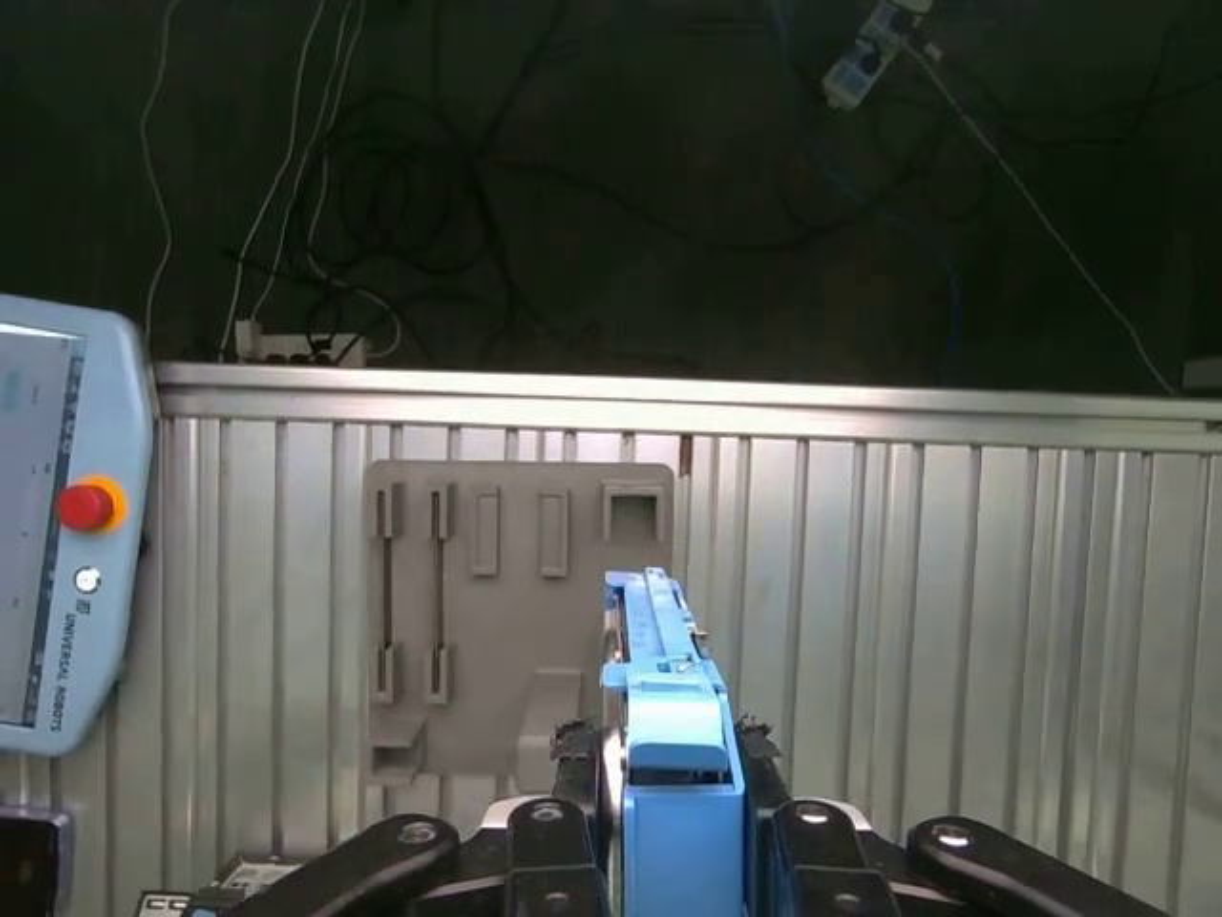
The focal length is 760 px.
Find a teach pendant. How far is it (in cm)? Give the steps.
Pixel: (56, 537)
Edges: (78, 306), (78, 746)
Size in pixels = 746 − 306 = 440 px
True size ≈ 28.9 cm
Depth = focal length × true size ÷ size in pixels = 760 × 28.9 ÷ 440 = 49.9 cm
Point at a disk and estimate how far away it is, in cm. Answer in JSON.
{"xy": [657, 671], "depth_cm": 16.3}
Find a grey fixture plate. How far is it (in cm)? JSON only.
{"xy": [516, 631], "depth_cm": 51.6}
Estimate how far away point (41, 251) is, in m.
1.366
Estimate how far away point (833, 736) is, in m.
0.527
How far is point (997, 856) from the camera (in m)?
0.103
